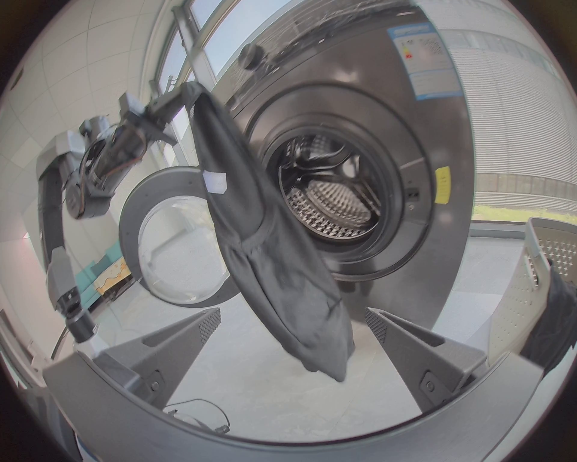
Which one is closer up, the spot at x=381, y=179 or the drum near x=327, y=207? spot at x=381, y=179
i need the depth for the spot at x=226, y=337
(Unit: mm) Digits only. 635
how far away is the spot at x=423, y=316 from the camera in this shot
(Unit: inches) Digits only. 12.0
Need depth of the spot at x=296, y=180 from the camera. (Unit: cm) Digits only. 68.8
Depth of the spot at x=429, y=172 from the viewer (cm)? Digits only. 17.2
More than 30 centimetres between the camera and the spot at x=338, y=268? yes
